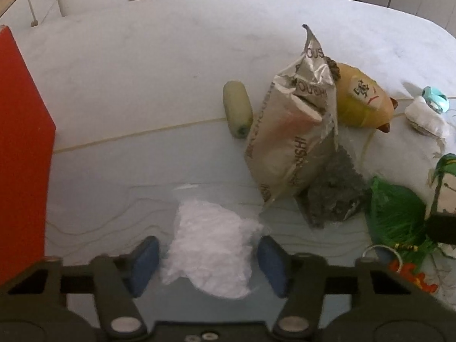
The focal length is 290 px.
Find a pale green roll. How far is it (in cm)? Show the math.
Location: (238, 109)
Opposite edges: (224, 112), (251, 106)
Size in pixels = sqrt((251 - 224)^2 + (112 - 106)^2) = 28 px
Physical size ≈ 2.1 cm
Depth = focal length * physical size / size in pixels = 290 * 2.1 / 28 = 21.8 cm
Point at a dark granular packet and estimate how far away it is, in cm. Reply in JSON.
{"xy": [332, 191], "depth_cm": 17.4}
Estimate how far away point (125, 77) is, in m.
0.264
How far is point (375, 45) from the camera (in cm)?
32.4
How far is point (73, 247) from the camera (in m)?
0.166
